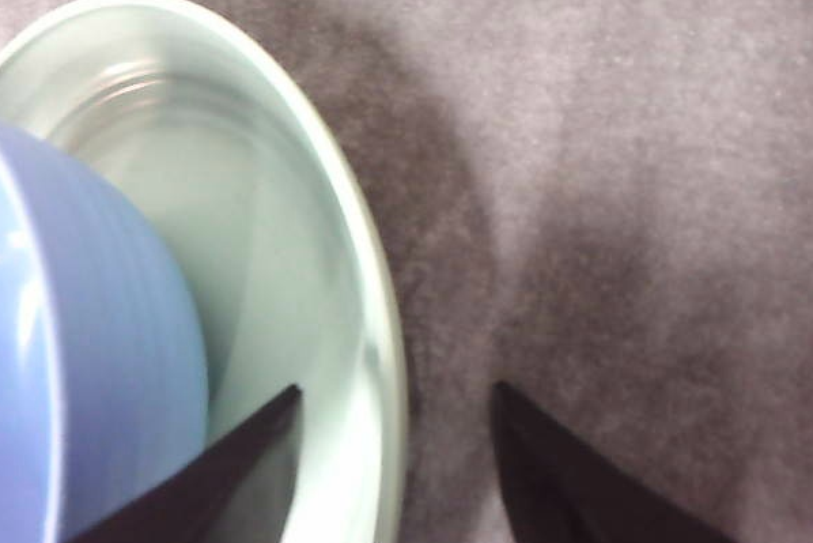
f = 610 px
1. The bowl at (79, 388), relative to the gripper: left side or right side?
left
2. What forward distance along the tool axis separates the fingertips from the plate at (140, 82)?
~7.9 cm
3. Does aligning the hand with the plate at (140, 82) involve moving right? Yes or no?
no
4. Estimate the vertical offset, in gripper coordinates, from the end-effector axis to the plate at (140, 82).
5.5 cm up
